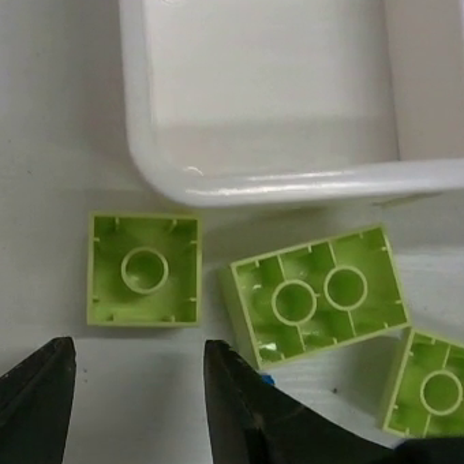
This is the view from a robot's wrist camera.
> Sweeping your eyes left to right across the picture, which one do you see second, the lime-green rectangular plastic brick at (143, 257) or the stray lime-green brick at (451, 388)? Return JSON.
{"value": "the stray lime-green brick"}
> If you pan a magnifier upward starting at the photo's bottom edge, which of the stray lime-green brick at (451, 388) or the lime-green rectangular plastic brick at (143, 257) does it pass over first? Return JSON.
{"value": "the stray lime-green brick"}
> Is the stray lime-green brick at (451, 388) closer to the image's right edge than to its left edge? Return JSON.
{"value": "yes"}
